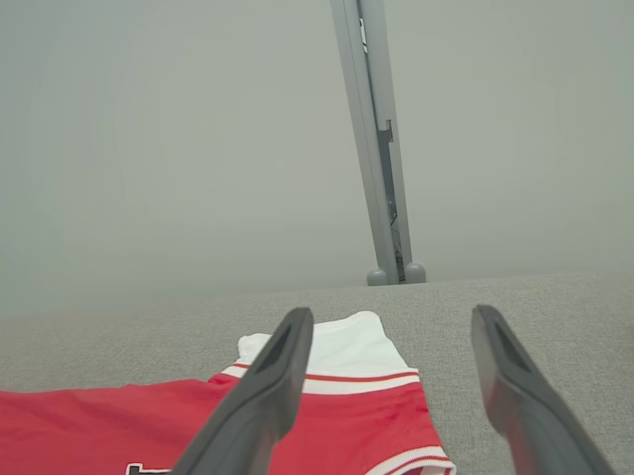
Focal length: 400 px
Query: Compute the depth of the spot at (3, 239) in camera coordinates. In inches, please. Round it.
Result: About 36 in.
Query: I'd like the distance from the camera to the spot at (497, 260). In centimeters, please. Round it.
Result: About 69 cm.
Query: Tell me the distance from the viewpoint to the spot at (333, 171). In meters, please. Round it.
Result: About 0.70 m.
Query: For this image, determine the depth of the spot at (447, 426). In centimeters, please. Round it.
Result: About 24 cm.
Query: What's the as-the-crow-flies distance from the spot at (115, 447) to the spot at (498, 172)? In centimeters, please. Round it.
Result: About 62 cm.
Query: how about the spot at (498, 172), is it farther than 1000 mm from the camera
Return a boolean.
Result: False
